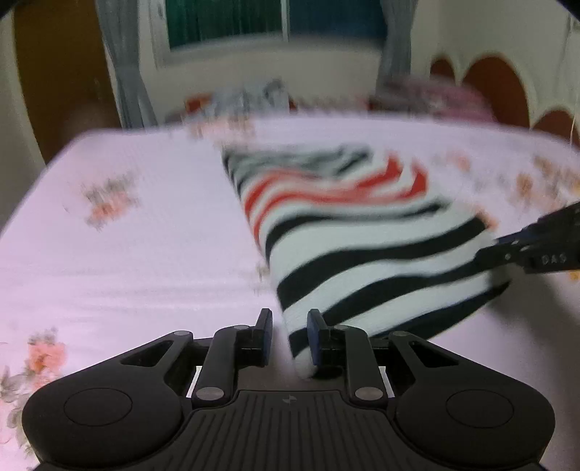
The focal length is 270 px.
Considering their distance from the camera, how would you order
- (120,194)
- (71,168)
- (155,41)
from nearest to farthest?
1. (120,194)
2. (71,168)
3. (155,41)

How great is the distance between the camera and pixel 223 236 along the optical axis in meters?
0.268

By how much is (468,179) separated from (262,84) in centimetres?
135.1

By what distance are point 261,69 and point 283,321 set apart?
1885mm

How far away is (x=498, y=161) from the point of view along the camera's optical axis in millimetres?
442

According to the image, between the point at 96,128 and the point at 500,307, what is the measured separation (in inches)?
87.47

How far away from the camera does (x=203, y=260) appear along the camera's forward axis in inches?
9.54

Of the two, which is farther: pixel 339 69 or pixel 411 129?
pixel 339 69

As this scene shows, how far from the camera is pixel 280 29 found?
4.667 feet

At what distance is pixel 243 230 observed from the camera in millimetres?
275

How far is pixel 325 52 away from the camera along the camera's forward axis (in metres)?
1.554

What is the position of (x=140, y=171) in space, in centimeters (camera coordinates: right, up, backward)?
(-23.6, 12.4, -36.9)

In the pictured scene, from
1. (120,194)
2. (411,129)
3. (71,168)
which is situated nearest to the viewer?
(120,194)

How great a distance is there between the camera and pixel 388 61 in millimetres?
1588

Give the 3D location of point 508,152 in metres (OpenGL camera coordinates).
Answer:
(0.565, 0.250, -0.492)

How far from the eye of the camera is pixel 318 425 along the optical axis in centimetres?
5.0

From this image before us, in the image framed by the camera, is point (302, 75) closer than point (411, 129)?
No

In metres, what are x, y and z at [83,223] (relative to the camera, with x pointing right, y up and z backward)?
(-0.272, 0.034, -0.280)

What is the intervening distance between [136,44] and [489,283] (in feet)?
6.707

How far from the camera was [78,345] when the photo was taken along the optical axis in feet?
0.549

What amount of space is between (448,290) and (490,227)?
0.523 feet

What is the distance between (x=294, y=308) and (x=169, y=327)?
0.327 ft

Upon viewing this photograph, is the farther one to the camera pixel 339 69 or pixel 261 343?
pixel 339 69
